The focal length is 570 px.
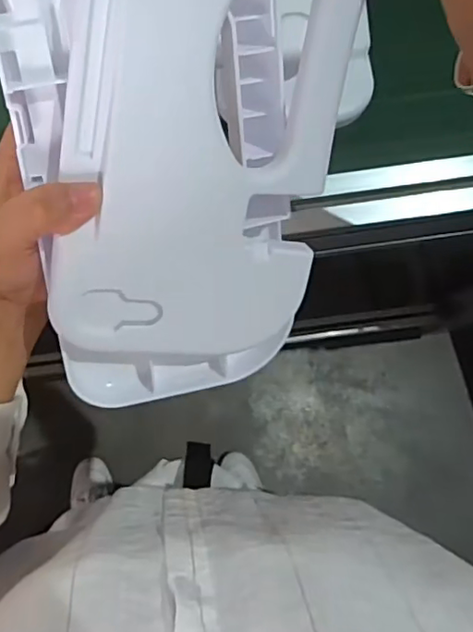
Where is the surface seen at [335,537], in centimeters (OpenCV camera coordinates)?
(4.5, 10.3, 32.1)

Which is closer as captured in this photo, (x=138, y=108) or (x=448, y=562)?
(x=138, y=108)

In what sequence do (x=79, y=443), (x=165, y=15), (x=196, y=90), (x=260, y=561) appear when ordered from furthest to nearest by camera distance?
(x=79, y=443)
(x=260, y=561)
(x=196, y=90)
(x=165, y=15)

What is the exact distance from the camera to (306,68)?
23.5 centimetres

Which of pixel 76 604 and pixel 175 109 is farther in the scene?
pixel 76 604

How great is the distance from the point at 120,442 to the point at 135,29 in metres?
1.41

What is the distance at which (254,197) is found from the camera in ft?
0.82

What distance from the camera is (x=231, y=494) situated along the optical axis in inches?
15.81

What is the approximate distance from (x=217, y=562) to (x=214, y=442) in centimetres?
123.7

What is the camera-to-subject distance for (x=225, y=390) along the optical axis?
150.0 centimetres

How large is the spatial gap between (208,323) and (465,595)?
0.16 m

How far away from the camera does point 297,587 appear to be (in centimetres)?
28.2

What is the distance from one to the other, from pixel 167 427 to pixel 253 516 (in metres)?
1.21

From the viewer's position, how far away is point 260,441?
1502 millimetres

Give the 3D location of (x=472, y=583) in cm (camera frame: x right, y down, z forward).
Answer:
(10.0, 11.1, 29.9)

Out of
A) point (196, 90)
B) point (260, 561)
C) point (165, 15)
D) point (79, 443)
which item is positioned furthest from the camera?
point (79, 443)

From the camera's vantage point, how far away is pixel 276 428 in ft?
5.01

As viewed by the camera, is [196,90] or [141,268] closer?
[196,90]

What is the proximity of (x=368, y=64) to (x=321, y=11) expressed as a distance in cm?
22.8

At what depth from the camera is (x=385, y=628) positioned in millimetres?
268

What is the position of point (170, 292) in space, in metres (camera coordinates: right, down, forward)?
(-0.031, -0.012, 0.266)

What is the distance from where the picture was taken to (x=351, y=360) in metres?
1.61

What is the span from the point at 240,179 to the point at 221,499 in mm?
224
